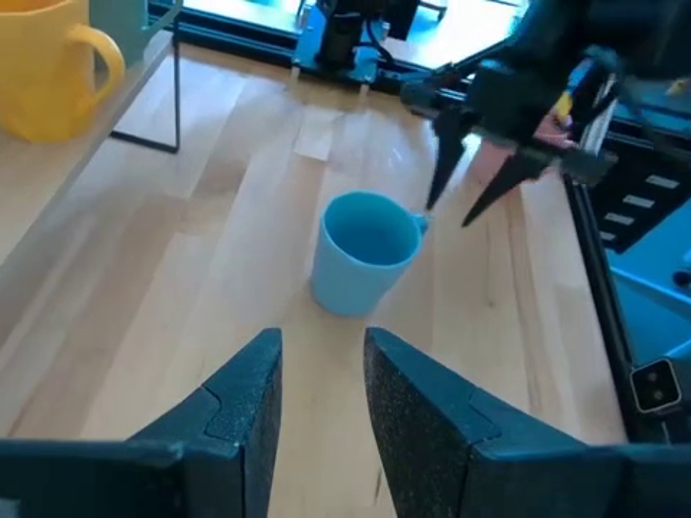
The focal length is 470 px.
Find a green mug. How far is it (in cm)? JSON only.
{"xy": [131, 36], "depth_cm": 38.6}
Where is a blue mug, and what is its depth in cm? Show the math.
Pixel: (370, 236)
Edges: (331, 311), (388, 197)
Size in pixels = √((388 − 331)² + (311 − 197)²) = 127 px
Real size ≈ 12.3 cm
Distance from the camera = focal length × real size / size in pixels = 470 × 12.3 / 127 = 45.5 cm
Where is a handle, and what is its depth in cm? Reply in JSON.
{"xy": [82, 35], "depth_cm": 29.3}
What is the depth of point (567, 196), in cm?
64.0
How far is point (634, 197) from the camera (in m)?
0.751
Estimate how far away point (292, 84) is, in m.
0.700
